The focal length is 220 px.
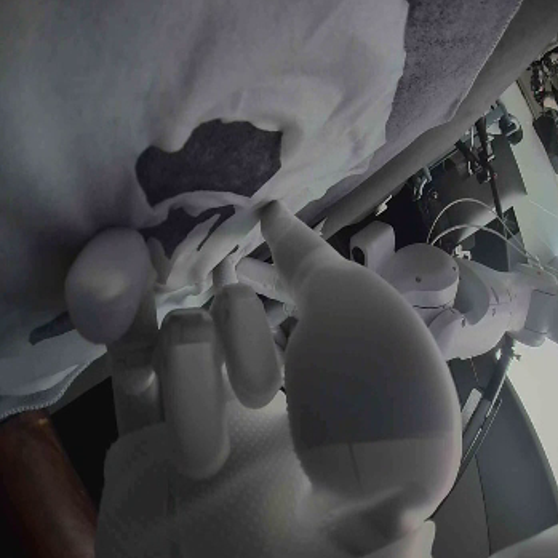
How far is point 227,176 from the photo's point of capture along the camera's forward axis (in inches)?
2.83

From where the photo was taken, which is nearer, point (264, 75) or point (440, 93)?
point (264, 75)

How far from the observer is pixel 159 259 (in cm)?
8.5

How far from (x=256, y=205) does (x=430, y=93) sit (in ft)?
0.399

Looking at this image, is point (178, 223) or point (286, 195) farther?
point (286, 195)

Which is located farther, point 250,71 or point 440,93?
point 440,93

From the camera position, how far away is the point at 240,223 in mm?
116

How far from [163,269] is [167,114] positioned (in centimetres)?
6.9

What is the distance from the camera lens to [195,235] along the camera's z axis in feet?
0.309

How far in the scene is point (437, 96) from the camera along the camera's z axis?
0.102m

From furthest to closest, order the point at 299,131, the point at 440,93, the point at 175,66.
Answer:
the point at 440,93 → the point at 299,131 → the point at 175,66

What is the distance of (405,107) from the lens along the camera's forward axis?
100 millimetres

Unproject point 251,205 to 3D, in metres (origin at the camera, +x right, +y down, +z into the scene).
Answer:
(-0.014, -0.030, 0.105)

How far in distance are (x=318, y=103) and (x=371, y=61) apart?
0.022m

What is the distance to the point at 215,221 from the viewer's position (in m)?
0.096

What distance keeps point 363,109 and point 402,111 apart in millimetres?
46

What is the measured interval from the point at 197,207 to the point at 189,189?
0.011 metres

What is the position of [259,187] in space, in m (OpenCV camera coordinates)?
(-0.009, -0.033, 0.094)

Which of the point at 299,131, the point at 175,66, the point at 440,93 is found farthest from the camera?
the point at 440,93

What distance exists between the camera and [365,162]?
14.5cm

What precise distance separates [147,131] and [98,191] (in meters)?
0.017

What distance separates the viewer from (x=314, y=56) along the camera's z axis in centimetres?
4.4

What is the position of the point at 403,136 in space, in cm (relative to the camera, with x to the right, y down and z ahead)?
(10.2, -9.5, 14.6)
